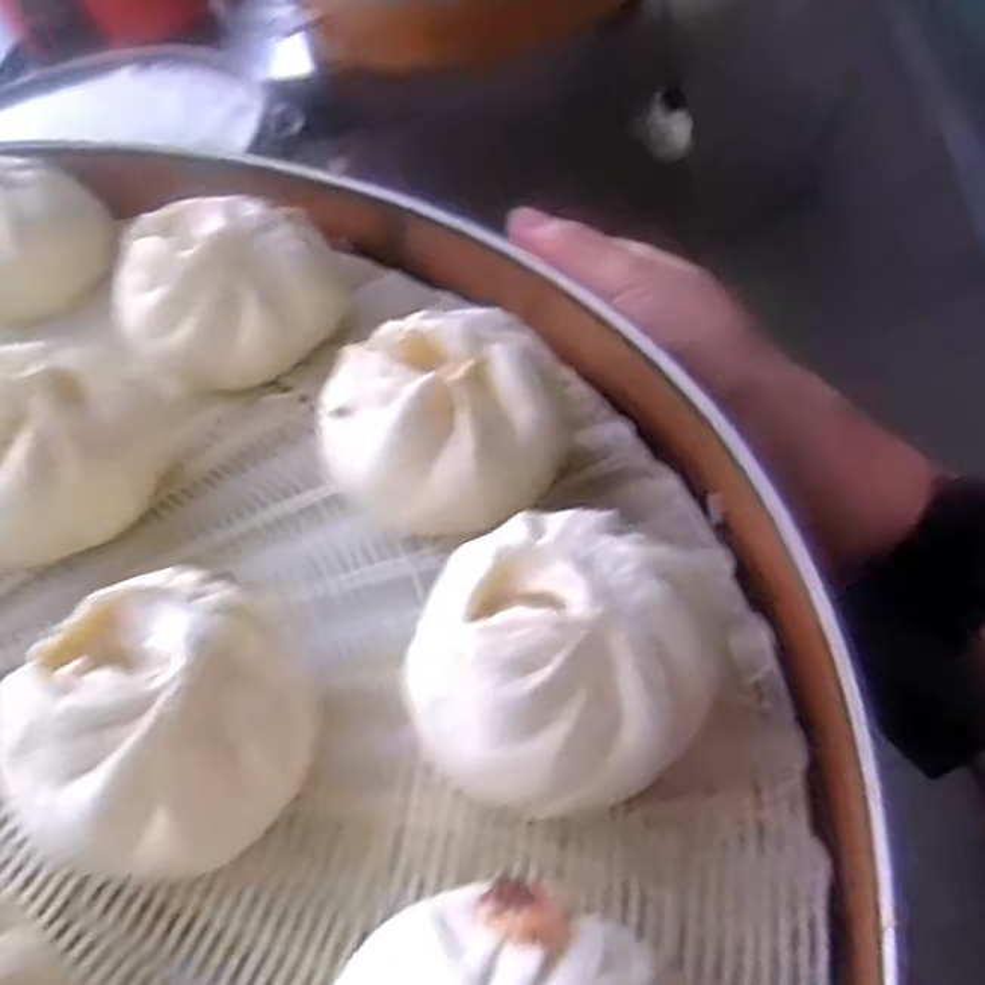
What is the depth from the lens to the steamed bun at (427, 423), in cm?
28.6
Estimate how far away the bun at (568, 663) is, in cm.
22.7
